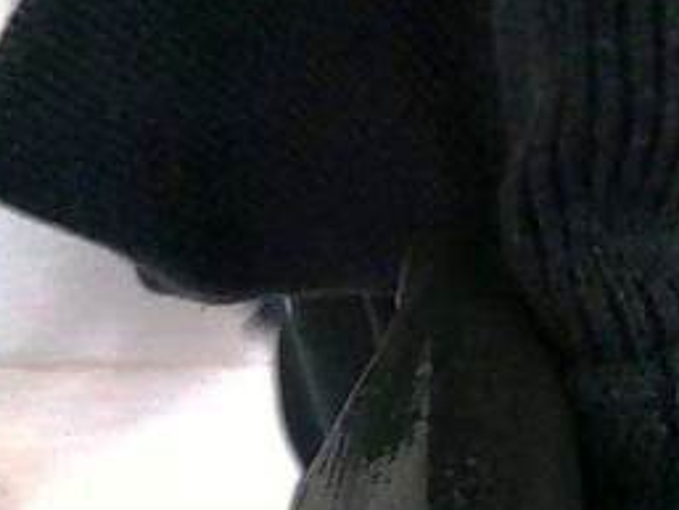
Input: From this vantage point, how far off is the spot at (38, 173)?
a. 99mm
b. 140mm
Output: a
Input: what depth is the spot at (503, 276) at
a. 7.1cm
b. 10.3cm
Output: a
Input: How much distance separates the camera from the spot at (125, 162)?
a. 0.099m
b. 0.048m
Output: a
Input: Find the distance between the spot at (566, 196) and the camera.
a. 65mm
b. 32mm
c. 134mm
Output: a
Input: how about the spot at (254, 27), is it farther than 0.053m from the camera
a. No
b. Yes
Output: b
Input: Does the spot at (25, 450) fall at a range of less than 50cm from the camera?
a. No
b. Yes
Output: a
